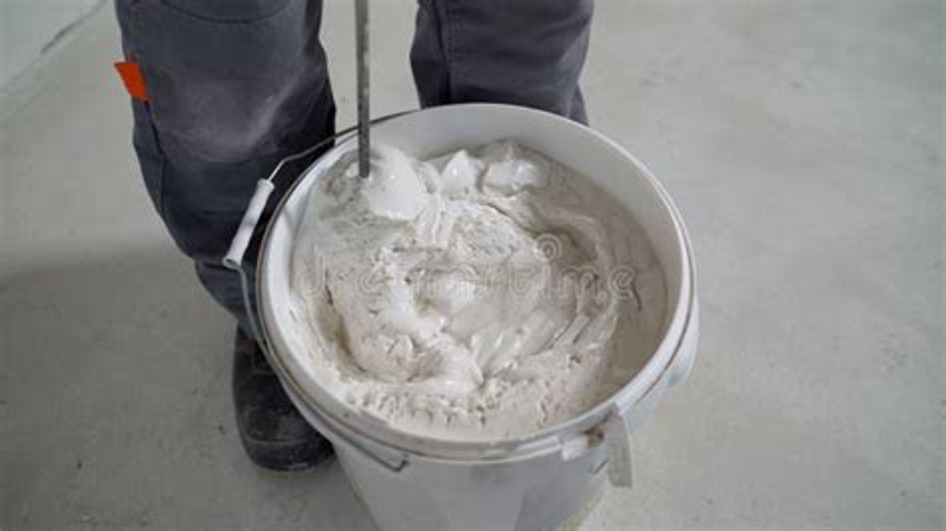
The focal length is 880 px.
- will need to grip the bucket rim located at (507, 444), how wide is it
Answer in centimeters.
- 29.4 cm
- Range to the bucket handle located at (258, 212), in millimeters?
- 685 mm
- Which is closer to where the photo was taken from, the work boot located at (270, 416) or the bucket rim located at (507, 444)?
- the bucket rim
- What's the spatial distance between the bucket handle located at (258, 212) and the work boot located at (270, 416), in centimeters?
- 26.2 cm
